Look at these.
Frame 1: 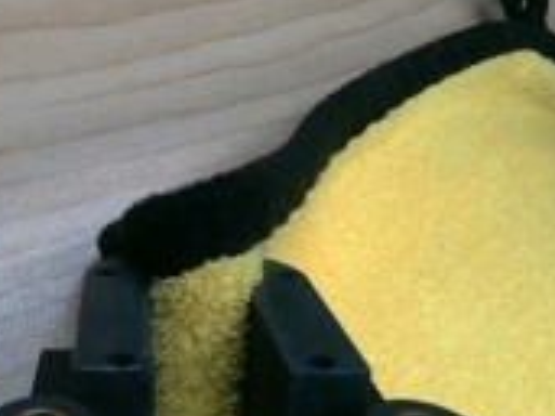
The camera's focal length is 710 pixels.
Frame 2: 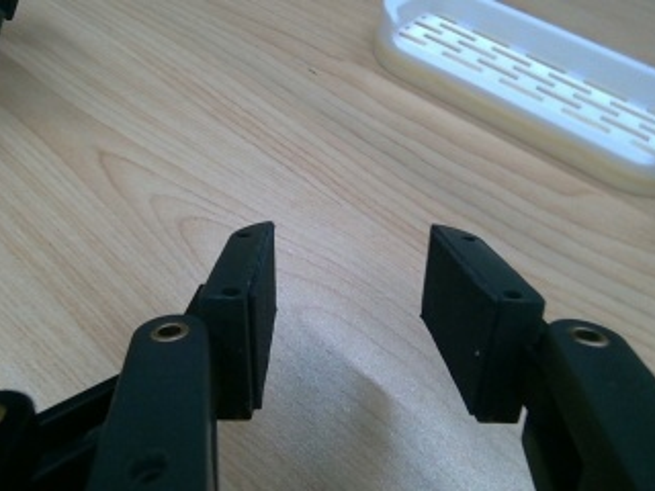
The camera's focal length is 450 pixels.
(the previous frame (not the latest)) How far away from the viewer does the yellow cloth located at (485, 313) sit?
13.4cm
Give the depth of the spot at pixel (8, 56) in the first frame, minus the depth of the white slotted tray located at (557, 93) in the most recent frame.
-7.9cm
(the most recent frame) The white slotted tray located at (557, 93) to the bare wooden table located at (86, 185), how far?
21.0cm
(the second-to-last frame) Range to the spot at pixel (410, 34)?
21.2cm
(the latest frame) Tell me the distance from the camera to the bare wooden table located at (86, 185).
15.1cm
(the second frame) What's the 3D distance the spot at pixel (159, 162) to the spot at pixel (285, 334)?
8.4cm
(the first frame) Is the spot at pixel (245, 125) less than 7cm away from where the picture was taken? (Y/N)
N
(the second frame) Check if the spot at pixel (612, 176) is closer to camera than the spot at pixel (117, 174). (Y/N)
N
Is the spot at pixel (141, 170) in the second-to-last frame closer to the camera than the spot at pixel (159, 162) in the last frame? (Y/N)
Y
